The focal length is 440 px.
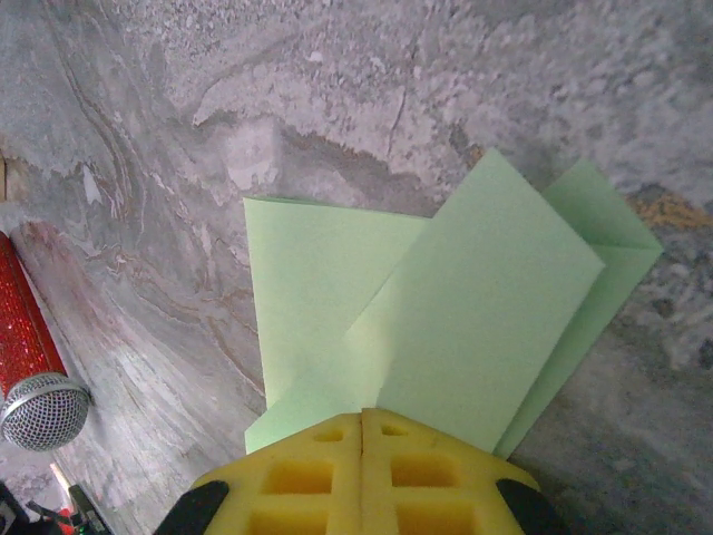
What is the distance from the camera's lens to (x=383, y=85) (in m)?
0.071

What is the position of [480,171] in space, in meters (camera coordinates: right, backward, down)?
(0.017, -0.061, -0.014)

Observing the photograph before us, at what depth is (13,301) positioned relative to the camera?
0.348m

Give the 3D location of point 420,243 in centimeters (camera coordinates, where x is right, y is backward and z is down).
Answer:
(1.0, -7.1, -0.4)

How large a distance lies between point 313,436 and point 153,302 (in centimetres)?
12.2

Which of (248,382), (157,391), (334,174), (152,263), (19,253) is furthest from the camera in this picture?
(19,253)

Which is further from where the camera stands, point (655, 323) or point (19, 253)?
point (19, 253)

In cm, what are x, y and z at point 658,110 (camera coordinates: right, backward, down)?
(3.3, -4.7, -1.7)

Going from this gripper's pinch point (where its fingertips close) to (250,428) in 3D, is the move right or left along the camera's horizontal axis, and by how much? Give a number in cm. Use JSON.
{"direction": "left", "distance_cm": 3.5}

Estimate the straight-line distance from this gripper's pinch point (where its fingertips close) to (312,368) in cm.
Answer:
1.9

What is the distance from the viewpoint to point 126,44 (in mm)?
135

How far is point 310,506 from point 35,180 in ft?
1.001

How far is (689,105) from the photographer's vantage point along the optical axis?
0.045 m

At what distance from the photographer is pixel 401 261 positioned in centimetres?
7.4

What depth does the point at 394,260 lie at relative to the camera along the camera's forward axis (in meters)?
0.077

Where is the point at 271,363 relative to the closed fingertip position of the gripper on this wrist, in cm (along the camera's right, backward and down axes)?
(-2.4, -2.4, -0.9)

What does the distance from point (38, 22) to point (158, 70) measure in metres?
0.119

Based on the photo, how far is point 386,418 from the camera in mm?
85

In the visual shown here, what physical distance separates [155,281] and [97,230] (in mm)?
64

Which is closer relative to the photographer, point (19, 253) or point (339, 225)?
point (339, 225)

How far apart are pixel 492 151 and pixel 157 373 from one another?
18.2cm

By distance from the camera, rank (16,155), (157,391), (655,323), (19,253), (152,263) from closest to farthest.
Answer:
(655,323)
(152,263)
(157,391)
(16,155)
(19,253)

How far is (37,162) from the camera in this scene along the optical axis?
10.18 inches

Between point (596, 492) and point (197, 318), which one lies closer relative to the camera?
point (596, 492)

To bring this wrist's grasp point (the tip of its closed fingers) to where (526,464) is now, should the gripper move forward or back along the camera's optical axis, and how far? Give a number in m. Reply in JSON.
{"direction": "back", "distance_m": 0.024}

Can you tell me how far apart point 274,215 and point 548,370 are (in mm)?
65

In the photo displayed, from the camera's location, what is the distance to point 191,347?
6.17 inches
